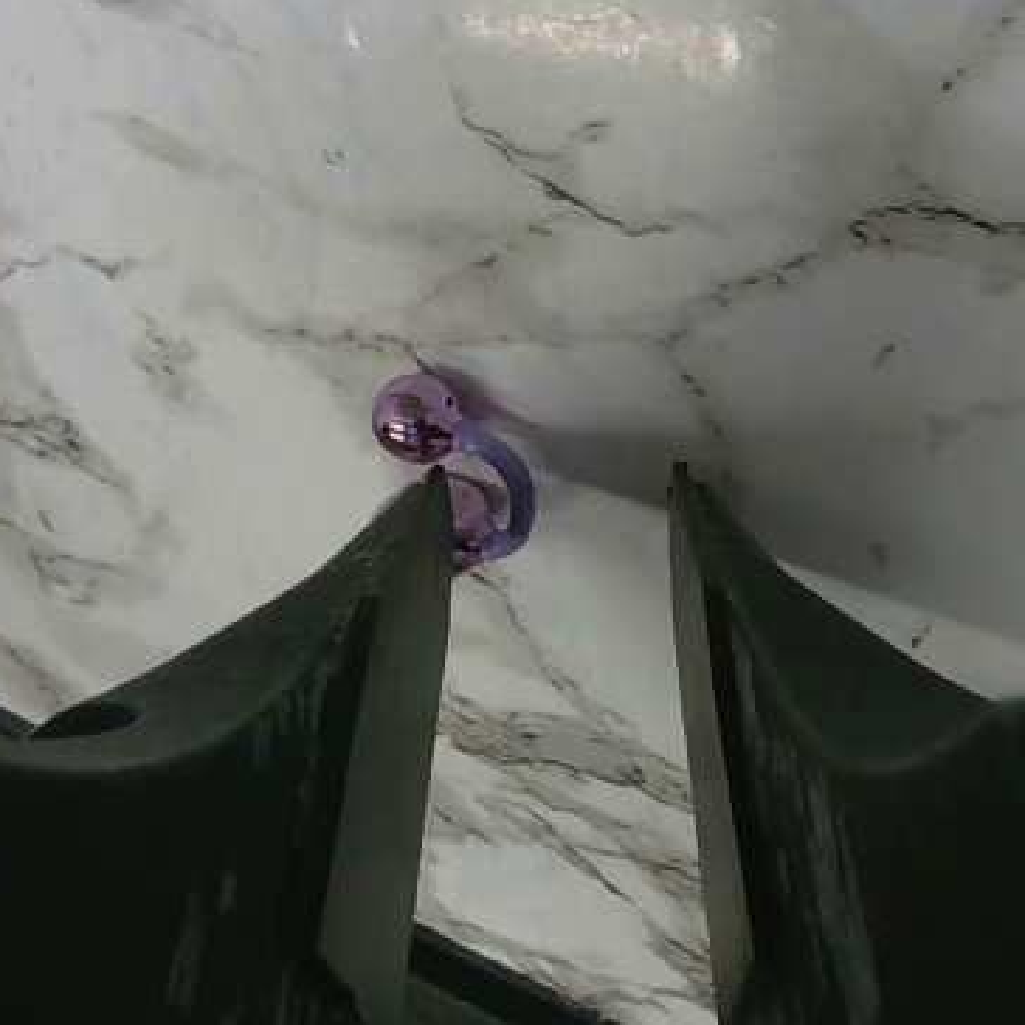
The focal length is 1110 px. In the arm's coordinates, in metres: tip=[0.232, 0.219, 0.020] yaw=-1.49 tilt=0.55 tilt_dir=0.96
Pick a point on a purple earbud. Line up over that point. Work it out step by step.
Purple earbud: pixel (418, 420)
Spot straight below the gripper: (589, 467)
Error right in the image ≈ -0.025 m
Error up in the image ≈ 0.004 m
Image right, in the arm's axes = (cos(yaw), sin(yaw)) = (cos(-1.49), sin(-1.49)) = (0.081, -0.997)
Image up, in the arm's axes = (-sin(yaw), cos(yaw)) = (0.997, 0.081)
Move = error right × image right + error up × image up = -0.025 × (0.081, -0.997) + 0.004 × (0.997, 0.081) = (0.002, 0.025) m
Goal = tip + move = (0.232, 0.219) + (0.002, 0.025) = (0.234, 0.244) m
Distance to move = √(0.002² + 0.025²) = 0.025 m
Lined up to begin with (within 0.02 m)? 0.025 ≥ 0.02, so no
